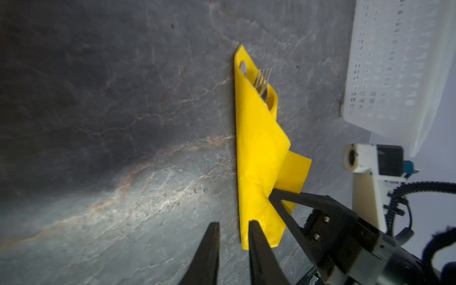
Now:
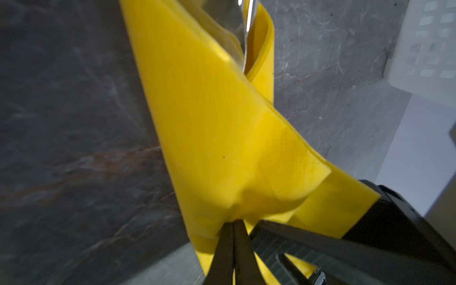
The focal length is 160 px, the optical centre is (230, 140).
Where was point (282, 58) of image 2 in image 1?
[277, 104]
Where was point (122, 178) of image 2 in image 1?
[215, 148]
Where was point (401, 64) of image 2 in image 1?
[348, 108]
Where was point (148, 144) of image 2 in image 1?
[225, 135]
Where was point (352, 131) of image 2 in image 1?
[323, 148]
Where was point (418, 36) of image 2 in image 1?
[353, 93]
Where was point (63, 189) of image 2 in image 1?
[200, 147]
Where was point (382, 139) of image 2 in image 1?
hidden
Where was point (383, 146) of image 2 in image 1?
hidden
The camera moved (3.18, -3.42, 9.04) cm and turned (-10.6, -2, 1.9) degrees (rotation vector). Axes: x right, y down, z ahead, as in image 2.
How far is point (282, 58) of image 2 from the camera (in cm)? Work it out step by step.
In image 1: (277, 104)
Lens distortion: small, but non-square pixels can throw off triangulation
Depth by eye ~ 8.9 cm
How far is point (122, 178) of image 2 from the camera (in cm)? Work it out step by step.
In image 1: (215, 148)
Lens distortion: small
With the camera's turn undone = (215, 148) rotated by (10.6, 2, -1.9) degrees = (220, 119)
Disparity in x = 220 - 122 = 98 px
Pixels from centre = 220 - 230 = -10 px
Depth = (focal length * move right - pixels from centre * move ahead) / disparity = (160 * 3.18 - (-10) * 9.04) / 98 = (508.8 - (-90.4)) / 98 = 599.2 / 98 = 6.1 cm
